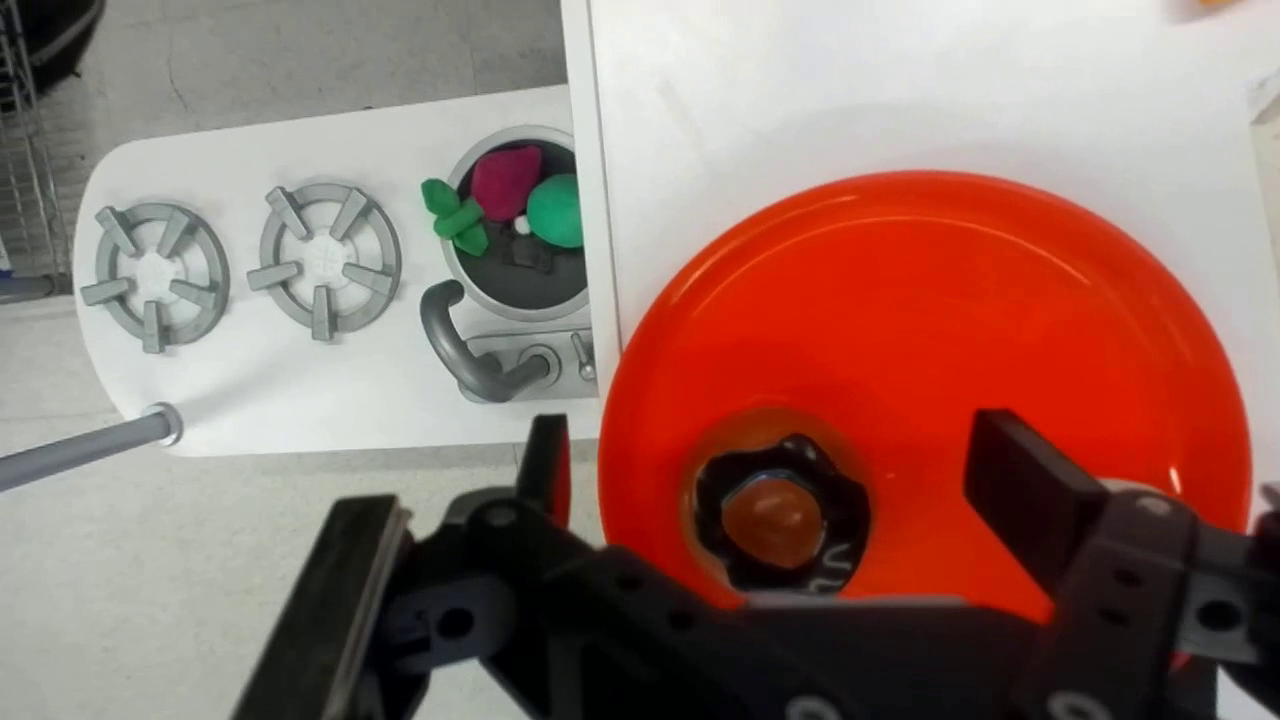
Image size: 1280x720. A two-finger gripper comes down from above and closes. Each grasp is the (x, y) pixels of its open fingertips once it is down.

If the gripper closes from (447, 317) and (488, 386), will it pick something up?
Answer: No

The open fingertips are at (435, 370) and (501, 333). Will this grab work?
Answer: Yes

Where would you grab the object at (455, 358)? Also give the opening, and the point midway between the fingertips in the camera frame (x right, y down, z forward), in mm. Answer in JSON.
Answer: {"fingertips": [[441, 384], [502, 332]], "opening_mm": 59, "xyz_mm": [-117, -1, 517]}

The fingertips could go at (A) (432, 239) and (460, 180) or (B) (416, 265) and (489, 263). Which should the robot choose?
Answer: A

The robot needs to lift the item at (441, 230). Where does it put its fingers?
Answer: [[421, 242], [467, 171]]

